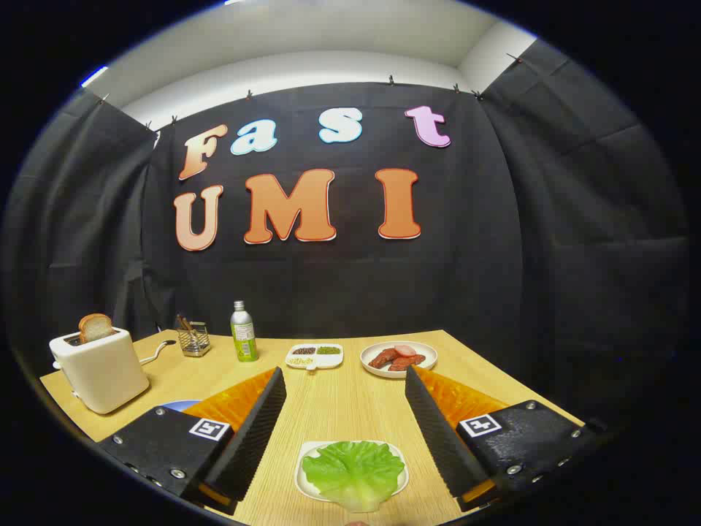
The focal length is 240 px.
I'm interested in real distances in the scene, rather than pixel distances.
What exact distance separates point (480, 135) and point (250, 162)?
99.0cm

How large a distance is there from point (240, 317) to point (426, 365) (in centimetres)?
49.7

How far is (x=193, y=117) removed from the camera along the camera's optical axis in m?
0.896

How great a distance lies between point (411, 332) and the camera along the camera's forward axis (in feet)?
2.771

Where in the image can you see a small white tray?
(310, 488)

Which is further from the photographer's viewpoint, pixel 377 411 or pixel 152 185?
pixel 152 185

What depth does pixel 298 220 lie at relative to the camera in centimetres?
85.6

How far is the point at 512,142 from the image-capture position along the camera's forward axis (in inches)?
27.45

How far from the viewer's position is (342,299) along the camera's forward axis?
2.800 feet

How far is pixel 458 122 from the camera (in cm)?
81.3

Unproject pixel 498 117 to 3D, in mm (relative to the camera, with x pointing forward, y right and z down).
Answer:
(718, 668, -760)

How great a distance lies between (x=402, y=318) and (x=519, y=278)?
1.629ft

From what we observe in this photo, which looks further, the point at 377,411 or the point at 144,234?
the point at 144,234

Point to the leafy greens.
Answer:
(354, 471)

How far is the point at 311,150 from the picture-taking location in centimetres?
84.9

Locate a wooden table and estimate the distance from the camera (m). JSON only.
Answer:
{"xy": [339, 409], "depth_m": 0.371}

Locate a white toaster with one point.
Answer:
[101,373]

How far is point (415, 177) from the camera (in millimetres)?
830

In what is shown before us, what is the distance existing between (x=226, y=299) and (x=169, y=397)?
1.974 feet

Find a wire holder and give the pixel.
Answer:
[193,340]

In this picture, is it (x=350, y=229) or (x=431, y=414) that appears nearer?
(x=431, y=414)

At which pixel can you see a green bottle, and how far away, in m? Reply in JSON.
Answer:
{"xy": [244, 333], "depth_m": 0.570}

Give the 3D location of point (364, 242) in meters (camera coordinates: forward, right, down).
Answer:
(0.846, 0.048, -0.082)
